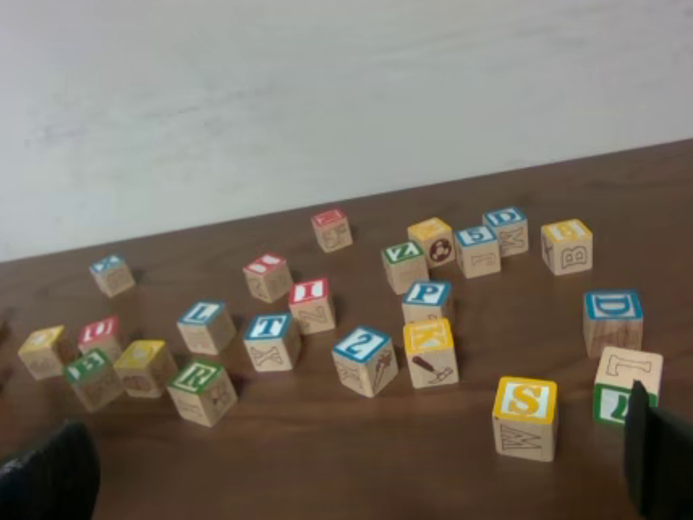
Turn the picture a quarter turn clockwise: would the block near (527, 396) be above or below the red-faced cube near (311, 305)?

Below.

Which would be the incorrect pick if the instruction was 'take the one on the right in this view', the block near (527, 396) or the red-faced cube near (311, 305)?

The red-faced cube.

